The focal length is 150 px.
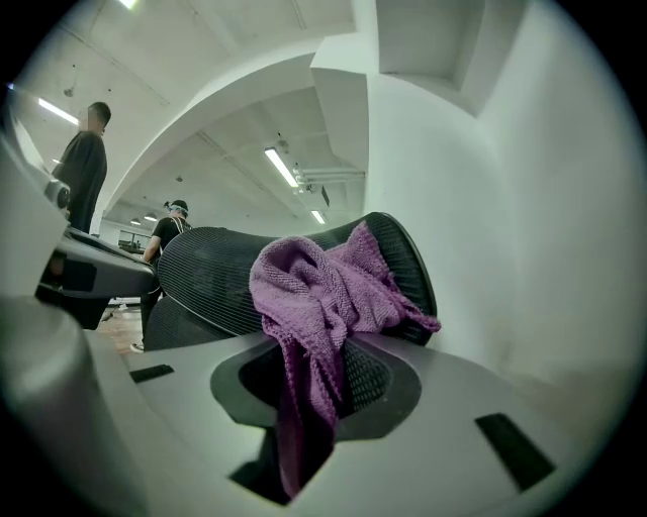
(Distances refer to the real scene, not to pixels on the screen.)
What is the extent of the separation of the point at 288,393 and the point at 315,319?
5.7 centimetres

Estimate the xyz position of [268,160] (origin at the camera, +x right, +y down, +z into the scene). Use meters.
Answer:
(-1.106, -2.065, 2.873)

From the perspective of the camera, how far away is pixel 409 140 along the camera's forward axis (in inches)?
6.73

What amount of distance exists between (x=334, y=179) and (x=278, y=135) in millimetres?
1291

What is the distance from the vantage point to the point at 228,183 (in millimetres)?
3514

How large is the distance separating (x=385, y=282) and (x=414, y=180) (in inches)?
5.88

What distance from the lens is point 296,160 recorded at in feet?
9.24

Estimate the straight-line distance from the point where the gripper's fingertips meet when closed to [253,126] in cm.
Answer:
312.9

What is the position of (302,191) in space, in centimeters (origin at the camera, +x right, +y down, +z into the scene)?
(-39.7, -148.3, 331.3)

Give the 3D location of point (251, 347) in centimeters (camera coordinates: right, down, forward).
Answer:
(-3.6, 4.7, 6.9)

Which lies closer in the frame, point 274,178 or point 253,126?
point 253,126

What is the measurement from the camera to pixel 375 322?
0.314 feet

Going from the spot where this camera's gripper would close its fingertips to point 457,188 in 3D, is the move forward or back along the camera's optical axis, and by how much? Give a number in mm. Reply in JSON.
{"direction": "forward", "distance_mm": 41}

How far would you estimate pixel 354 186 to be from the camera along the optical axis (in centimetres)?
318.4

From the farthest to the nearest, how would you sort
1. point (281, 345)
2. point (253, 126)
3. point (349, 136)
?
point (253, 126) → point (349, 136) → point (281, 345)

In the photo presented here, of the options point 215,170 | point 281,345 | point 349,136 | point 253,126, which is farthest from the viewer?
point 215,170

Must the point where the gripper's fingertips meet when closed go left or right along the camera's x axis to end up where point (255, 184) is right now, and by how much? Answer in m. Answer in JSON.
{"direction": "left", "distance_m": 1.743}

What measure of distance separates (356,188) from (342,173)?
0.78 m

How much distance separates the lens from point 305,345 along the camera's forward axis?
80 millimetres

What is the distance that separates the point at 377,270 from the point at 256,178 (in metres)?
4.36

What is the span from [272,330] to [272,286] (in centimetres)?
2.9

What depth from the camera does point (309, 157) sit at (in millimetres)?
2682

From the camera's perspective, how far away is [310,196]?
3.61 meters

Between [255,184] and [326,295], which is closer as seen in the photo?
[326,295]

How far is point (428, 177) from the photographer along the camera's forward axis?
160mm

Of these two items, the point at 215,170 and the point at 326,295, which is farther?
the point at 215,170

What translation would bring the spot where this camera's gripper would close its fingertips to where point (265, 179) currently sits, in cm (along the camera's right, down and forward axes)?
(-141.6, -206.3, 350.7)
